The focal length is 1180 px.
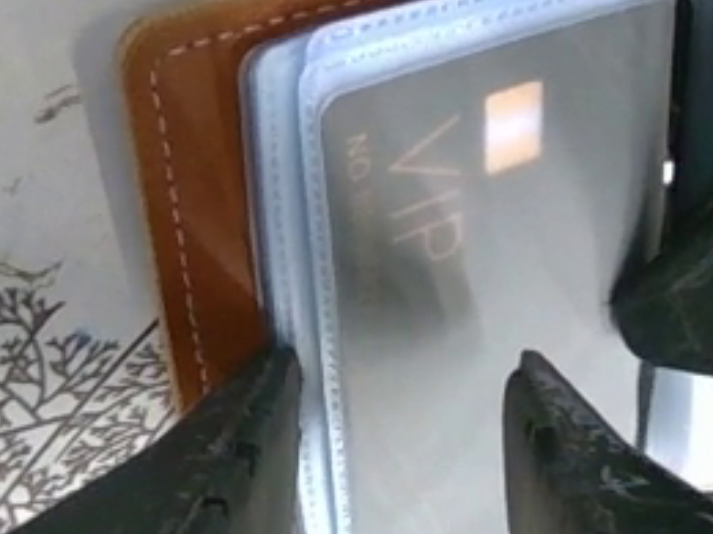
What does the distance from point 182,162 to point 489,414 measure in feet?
0.245

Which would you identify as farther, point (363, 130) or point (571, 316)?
point (571, 316)

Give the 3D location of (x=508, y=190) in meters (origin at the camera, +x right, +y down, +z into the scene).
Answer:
(0.021, -0.011, 0.161)

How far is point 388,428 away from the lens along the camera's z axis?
0.172m

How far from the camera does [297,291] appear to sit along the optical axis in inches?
5.84

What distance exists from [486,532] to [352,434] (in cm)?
4.2

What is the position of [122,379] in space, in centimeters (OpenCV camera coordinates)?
(-2.8, 1.4, 14.5)

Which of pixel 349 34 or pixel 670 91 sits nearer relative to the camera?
pixel 349 34

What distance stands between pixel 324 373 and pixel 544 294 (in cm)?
3.9

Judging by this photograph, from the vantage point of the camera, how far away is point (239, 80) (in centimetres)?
13.1

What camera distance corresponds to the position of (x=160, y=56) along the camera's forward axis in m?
0.126

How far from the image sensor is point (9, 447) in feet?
0.466

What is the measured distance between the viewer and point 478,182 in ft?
0.516

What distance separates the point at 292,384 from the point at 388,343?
2.9cm

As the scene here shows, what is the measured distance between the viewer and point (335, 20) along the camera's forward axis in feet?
0.427

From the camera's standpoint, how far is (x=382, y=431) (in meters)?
0.172

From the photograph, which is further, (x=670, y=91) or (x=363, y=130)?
(x=670, y=91)

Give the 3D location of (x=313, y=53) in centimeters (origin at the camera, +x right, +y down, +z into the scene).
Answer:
(-0.5, -2.4, 13.0)

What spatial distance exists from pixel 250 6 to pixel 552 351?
7.9cm

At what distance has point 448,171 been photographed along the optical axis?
15.3cm

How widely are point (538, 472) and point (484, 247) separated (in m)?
0.062
